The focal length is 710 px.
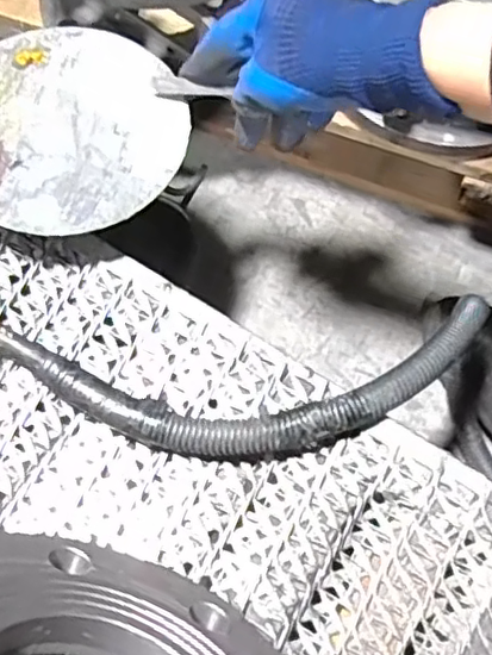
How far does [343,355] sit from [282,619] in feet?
1.062

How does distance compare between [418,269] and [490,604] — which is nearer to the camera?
[490,604]

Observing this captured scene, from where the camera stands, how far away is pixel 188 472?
1.400 ft

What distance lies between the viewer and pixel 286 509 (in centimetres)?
42.2

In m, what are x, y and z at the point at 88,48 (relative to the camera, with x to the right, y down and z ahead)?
(-0.110, -0.196, 0.495)

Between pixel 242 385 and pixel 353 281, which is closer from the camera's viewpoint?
pixel 242 385

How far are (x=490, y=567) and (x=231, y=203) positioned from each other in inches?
17.72

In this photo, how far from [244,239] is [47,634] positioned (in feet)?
1.649

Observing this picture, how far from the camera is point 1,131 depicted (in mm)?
462

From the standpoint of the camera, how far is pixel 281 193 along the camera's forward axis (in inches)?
29.43

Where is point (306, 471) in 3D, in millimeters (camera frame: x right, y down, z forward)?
(37, 88, 432)

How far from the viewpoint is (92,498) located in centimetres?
41.8

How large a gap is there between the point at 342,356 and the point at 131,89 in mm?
323

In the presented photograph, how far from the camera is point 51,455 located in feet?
1.395

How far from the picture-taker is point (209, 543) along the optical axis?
0.413 m

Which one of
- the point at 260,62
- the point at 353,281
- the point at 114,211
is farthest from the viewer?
the point at 353,281

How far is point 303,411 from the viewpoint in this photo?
0.419m

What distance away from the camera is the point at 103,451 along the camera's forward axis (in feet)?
1.412

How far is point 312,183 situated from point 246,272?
12.6 centimetres

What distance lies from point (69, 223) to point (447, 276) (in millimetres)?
426

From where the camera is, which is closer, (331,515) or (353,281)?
(331,515)

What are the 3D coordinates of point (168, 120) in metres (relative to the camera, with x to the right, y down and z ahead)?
(-0.053, -0.139, 0.479)

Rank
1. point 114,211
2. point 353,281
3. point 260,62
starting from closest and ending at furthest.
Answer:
point 260,62 < point 114,211 < point 353,281
